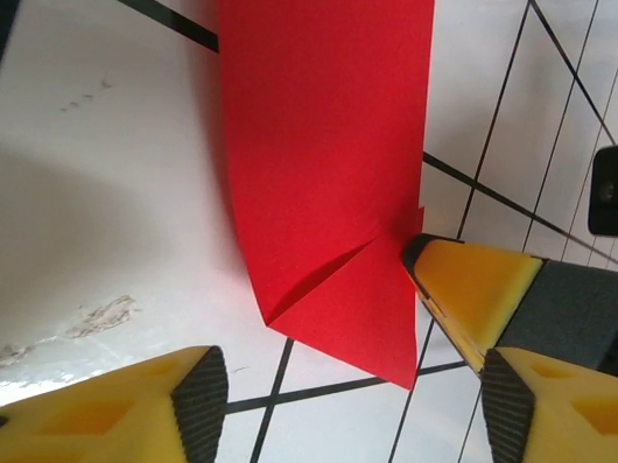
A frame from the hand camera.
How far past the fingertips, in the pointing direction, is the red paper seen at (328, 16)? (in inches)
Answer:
3
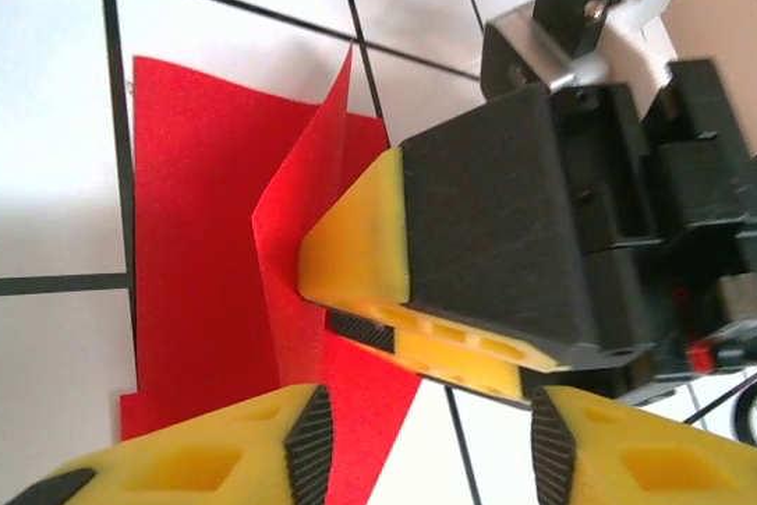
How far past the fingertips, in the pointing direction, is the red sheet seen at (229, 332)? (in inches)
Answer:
2
